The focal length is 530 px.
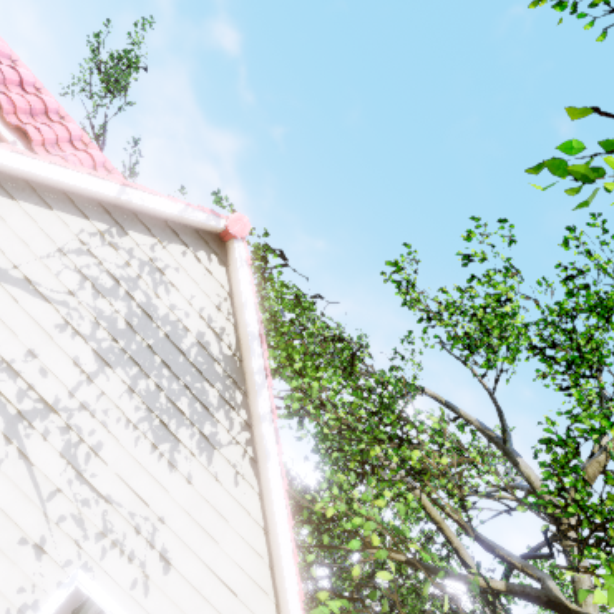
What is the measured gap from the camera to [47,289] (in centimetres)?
570

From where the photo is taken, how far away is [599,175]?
3.41 m

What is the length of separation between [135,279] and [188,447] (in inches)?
83.5

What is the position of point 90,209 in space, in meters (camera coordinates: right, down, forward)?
(-2.64, -1.18, 6.08)

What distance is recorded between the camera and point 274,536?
6.69 metres

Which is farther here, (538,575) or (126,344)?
(538,575)

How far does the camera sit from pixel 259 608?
6636mm

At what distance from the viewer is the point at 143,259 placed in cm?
637

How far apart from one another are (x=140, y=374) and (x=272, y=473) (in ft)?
6.67

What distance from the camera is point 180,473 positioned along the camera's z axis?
6.31m

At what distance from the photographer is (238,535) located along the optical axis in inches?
260

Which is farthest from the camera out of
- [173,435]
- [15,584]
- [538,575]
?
[538,575]

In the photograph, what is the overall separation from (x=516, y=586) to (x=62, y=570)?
5715mm

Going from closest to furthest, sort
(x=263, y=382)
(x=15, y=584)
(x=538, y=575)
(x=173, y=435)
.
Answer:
(x=15, y=584) → (x=173, y=435) → (x=263, y=382) → (x=538, y=575)

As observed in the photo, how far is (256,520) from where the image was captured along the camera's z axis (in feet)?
22.1

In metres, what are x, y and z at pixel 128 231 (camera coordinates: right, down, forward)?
(-2.24, -0.95, 6.30)

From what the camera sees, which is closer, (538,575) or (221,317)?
(221,317)

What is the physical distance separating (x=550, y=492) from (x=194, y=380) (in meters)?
10.0

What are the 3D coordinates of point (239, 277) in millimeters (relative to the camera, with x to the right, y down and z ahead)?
(-906, -394, 6774)

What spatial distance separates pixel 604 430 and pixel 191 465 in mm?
9127

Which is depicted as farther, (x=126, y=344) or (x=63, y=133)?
(x=63, y=133)

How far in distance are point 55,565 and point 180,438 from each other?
70.5 inches

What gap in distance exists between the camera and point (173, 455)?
20.6ft
